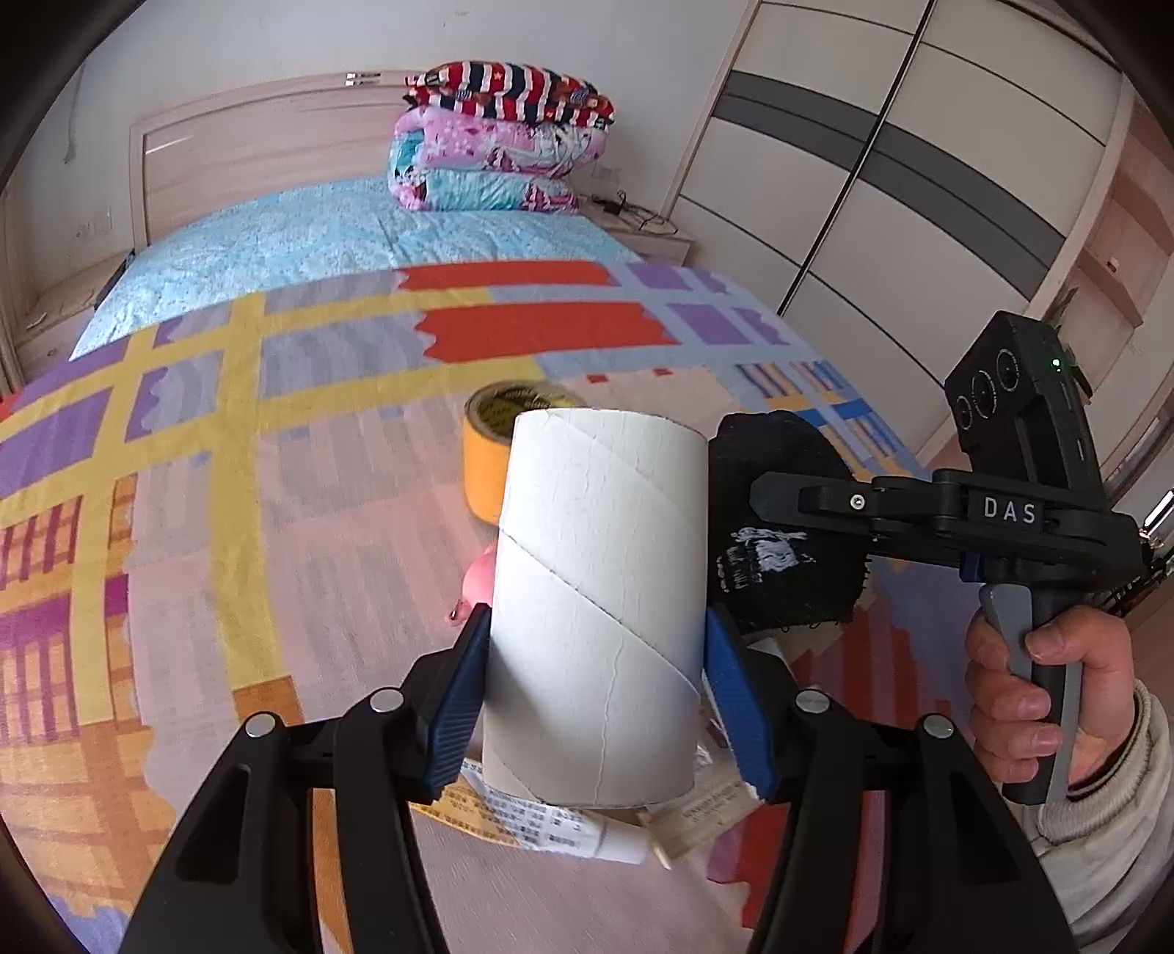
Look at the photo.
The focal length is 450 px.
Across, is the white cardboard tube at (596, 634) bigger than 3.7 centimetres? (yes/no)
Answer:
yes
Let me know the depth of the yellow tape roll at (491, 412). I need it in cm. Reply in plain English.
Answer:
The yellow tape roll at (491, 412) lies at roughly 16.2 centimetres from the camera.
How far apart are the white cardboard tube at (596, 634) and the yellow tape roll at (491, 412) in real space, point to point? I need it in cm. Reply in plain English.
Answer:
The yellow tape roll at (491, 412) lies at a distance from the white cardboard tube at (596, 634) of about 10.0 centimetres.
